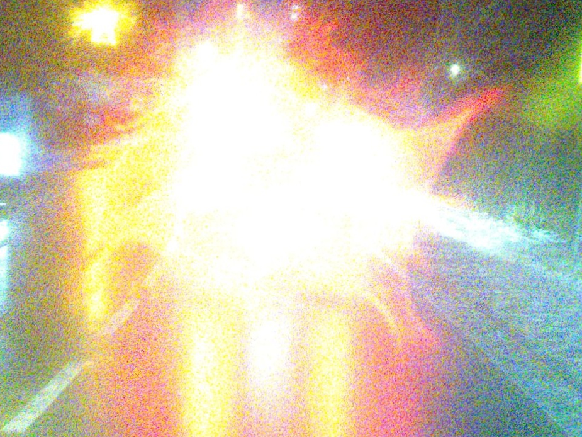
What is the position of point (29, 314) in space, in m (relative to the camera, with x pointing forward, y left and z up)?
(58.81, 7.12, -2.60)

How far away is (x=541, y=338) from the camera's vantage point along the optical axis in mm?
17580

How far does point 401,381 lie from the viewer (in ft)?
48.1

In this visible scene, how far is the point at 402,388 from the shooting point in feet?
47.4

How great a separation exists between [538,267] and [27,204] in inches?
1333

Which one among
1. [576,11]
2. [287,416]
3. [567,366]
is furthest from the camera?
[576,11]

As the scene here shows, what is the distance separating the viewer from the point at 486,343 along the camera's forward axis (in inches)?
705

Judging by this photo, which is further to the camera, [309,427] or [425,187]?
[425,187]

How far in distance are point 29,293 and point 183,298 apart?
36.8 metres

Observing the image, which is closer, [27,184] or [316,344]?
[316,344]

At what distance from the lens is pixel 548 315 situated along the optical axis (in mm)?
19320

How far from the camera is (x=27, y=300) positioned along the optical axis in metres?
58.8

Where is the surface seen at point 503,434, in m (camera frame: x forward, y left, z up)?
(11.79, -1.16, -1.17)

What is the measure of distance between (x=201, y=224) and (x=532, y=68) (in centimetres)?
583

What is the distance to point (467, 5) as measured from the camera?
26365 mm

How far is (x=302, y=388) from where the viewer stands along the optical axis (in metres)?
22.5

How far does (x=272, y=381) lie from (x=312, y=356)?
487 millimetres

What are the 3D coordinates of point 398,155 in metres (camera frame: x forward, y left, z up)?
(59.56, -2.97, 1.73)

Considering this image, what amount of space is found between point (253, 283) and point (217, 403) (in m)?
1.30

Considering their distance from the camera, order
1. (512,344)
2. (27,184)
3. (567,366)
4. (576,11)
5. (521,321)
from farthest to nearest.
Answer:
(27,184) → (576,11) → (521,321) → (512,344) → (567,366)

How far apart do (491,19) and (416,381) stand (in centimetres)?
1259

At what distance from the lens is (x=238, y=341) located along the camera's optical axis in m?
22.6

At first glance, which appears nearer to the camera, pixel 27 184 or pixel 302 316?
pixel 302 316
